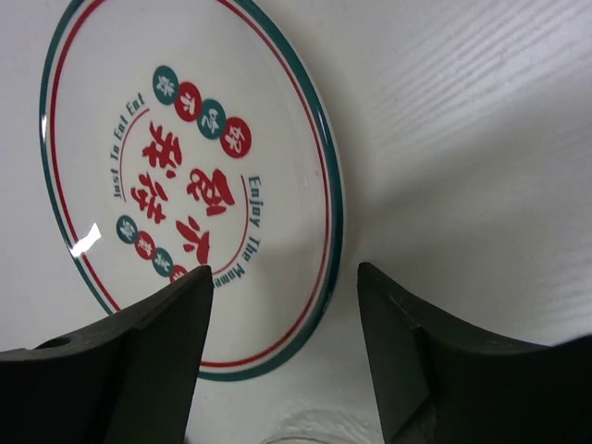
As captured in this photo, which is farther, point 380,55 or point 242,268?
point 242,268

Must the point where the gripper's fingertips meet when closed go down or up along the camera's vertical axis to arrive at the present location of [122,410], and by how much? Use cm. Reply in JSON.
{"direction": "down", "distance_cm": 1.8}

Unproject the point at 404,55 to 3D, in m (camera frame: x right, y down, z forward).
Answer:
(0.037, -0.059, 0.127)

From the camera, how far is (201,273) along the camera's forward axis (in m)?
0.133

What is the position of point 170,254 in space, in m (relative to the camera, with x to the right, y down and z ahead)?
(-0.077, 0.018, 0.222)

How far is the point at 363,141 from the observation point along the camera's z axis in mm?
143

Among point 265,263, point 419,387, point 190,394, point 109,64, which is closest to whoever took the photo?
point 419,387

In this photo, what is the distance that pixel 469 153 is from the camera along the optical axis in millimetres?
125

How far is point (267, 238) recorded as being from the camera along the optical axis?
180 millimetres

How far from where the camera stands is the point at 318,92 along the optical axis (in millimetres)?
145

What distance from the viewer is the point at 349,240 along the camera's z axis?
0.517ft

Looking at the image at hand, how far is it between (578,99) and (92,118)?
24.4 centimetres

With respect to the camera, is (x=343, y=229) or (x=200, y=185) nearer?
(x=343, y=229)

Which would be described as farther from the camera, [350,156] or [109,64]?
[109,64]

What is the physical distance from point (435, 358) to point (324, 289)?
0.103 metres

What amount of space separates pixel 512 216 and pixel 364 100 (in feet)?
0.220

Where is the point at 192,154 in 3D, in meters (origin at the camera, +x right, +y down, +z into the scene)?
(-0.055, -0.037, 0.190)

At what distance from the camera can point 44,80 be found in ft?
0.766

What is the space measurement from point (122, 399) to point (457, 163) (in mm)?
120

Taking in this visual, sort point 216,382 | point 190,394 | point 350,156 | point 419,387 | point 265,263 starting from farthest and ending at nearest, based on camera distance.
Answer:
point 216,382 > point 265,263 > point 350,156 > point 190,394 > point 419,387

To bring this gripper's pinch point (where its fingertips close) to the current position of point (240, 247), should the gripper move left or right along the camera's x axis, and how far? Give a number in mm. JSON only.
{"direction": "left", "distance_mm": 25}

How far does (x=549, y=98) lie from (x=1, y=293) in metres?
0.494

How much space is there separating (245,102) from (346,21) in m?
0.056

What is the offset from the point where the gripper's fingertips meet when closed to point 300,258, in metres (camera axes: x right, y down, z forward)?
(0.006, -0.003, 0.023)

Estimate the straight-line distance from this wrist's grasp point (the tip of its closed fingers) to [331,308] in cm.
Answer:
3.7

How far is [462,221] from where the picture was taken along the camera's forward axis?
0.432 feet

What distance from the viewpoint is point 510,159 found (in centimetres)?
11.9
